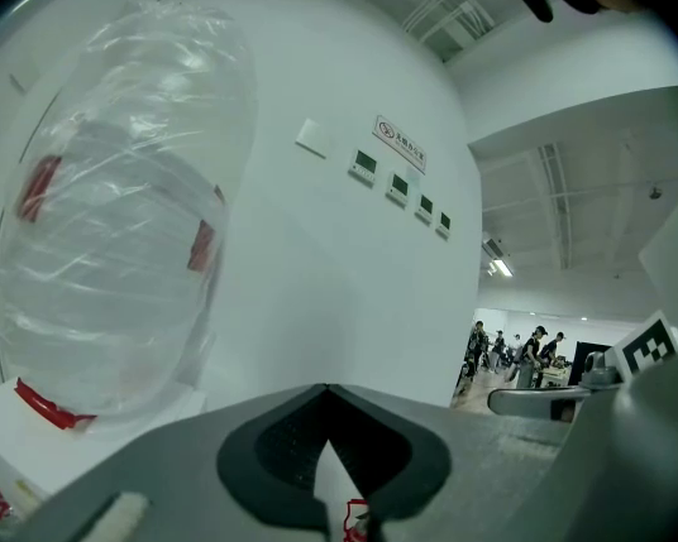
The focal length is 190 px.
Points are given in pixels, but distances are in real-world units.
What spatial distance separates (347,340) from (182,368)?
0.350 metres

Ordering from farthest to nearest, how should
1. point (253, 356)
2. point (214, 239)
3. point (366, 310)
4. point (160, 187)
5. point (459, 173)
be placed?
1. point (459, 173)
2. point (366, 310)
3. point (253, 356)
4. point (214, 239)
5. point (160, 187)

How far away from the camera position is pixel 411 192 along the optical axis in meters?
0.561

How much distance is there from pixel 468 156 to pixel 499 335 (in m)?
4.655

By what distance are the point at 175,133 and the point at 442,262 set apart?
2.353ft

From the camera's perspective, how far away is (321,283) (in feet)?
1.330

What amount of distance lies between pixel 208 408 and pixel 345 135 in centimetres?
71.4

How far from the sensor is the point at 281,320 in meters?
0.359

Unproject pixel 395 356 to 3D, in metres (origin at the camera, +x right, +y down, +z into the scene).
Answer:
(0.163, 0.242, 0.502)

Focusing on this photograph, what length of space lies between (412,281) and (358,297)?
0.646 ft

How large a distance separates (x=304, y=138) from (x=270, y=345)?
1.536 feet

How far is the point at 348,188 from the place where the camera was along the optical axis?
1.474ft

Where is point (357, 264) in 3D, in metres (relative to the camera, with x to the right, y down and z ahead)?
(0.044, -0.015, 0.452)

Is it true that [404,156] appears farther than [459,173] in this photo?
No

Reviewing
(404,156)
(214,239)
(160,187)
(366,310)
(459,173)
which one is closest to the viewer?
(160,187)

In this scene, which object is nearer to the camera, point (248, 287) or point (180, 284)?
point (180, 284)

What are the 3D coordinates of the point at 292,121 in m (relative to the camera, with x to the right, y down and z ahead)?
(-0.102, -0.358, 0.388)

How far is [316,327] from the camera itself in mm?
394

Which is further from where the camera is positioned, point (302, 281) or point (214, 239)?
point (302, 281)

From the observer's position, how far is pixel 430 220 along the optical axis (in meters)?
0.599

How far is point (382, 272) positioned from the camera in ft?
1.600

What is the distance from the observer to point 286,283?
36.8 centimetres

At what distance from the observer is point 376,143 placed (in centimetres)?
50.7
